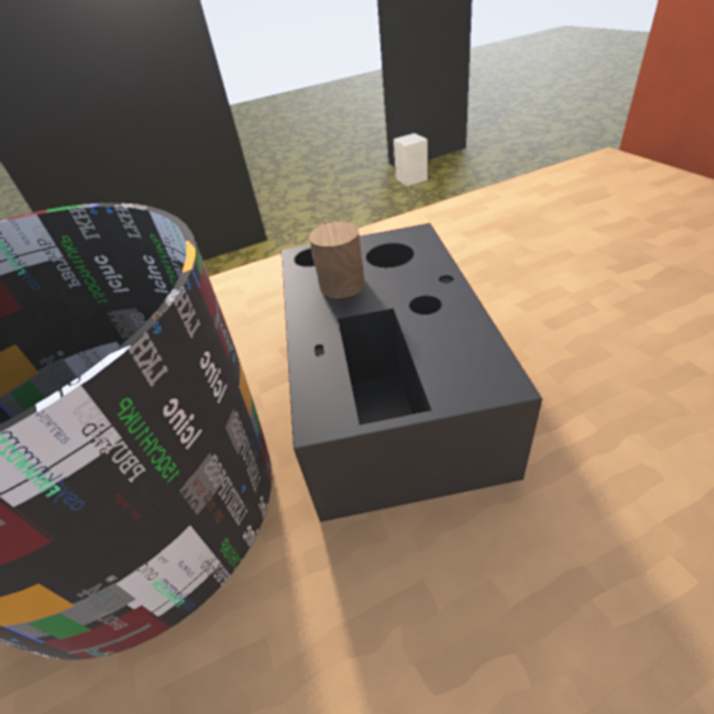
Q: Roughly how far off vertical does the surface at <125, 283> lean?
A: 2°
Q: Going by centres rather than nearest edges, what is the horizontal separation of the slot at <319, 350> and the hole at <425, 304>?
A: 8 centimetres
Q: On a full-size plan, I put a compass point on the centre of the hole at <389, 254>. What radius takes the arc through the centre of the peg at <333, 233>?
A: 5 centimetres
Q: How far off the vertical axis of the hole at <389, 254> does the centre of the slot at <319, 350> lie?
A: 11 centimetres
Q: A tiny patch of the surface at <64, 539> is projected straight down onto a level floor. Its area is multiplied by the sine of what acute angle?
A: 1°
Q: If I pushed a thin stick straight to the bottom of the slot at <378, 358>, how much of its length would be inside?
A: 6 centimetres
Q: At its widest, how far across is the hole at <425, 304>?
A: 2 centimetres
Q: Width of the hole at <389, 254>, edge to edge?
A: 4 centimetres
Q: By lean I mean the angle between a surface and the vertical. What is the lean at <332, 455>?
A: 0°
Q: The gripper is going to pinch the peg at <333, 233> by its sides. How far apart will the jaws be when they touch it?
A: 3 centimetres
